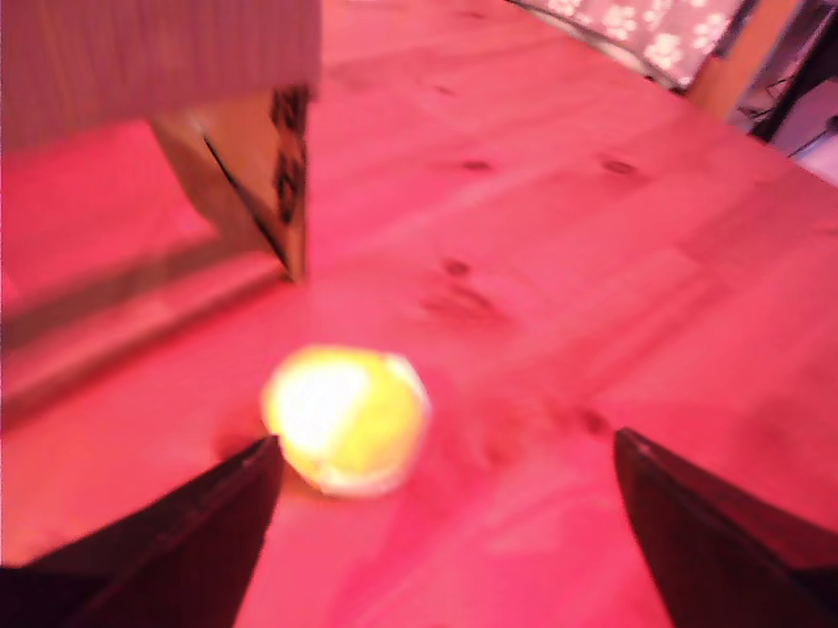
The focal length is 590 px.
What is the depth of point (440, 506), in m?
0.231
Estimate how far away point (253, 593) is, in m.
0.202
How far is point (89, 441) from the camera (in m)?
0.230
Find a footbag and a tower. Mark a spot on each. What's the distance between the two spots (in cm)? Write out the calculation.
Footbag: at (347, 419), depth ≈ 21.5 cm
Tower: at (144, 66), depth ≈ 18.3 cm
Gap across the image ≈ 12.9 cm
Depth gap = 21.5 − 18.3 = 3.2 cm
Distance = √(gap across the image² + depth gap²) = √(12.9² + 3.2²) = 13.3 cm
